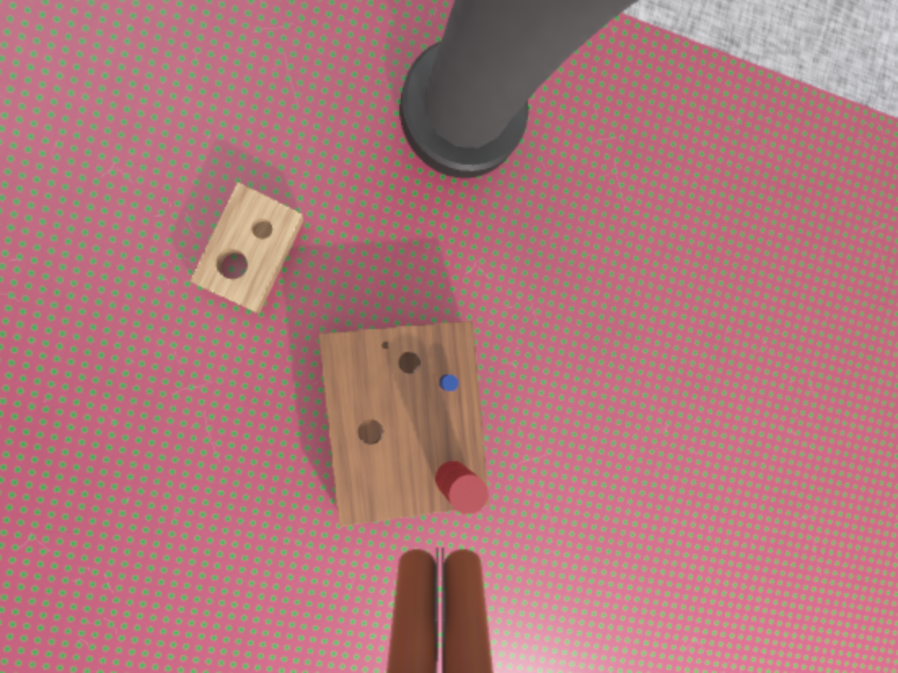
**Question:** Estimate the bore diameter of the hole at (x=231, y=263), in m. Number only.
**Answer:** 0.02

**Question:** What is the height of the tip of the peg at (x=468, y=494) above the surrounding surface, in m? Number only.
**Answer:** 0.05

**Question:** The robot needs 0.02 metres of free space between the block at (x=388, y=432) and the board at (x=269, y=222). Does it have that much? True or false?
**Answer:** true

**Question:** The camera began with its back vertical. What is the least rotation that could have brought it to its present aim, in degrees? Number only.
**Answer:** 79

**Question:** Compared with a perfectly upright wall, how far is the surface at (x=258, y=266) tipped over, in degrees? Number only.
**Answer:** 90

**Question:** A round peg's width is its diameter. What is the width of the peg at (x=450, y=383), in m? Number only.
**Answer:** 0.01

